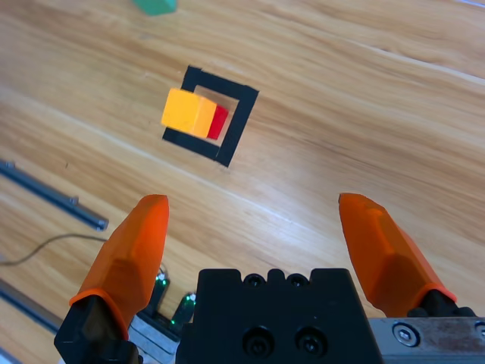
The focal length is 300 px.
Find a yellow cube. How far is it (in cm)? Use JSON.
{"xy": [189, 111], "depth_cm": 30.5}
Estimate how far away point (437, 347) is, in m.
0.07
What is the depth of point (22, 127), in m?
0.47
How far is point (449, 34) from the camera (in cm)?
30.7
